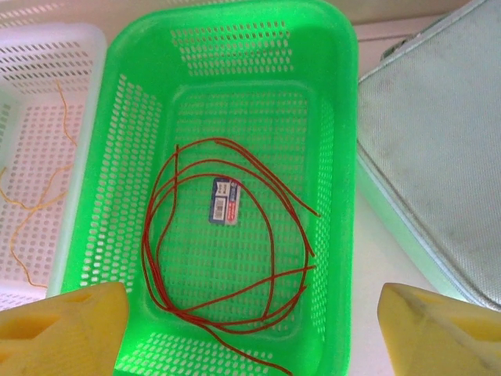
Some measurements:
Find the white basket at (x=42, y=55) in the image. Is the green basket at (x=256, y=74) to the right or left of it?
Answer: right
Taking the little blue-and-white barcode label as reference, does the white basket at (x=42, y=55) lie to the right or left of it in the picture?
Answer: left
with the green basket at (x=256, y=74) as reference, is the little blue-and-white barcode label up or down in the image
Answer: down
